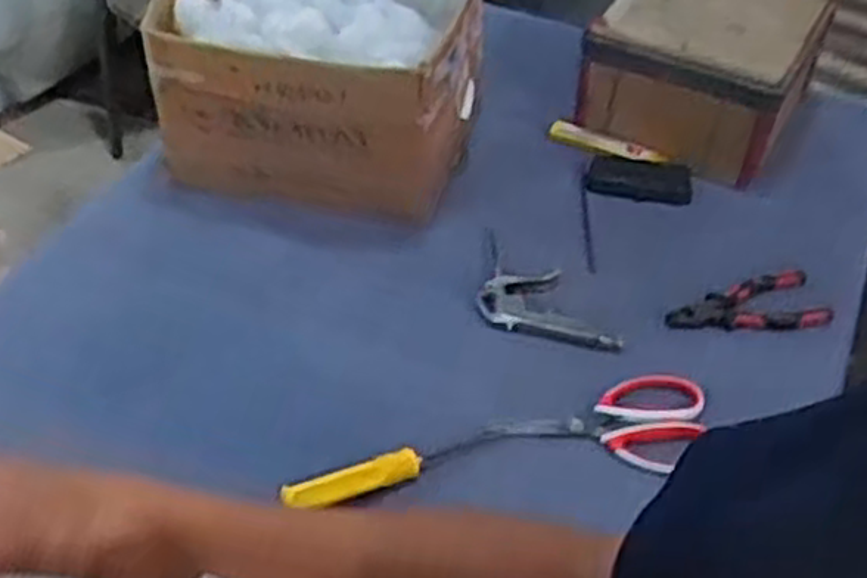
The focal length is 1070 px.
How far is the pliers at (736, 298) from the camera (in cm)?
101.7
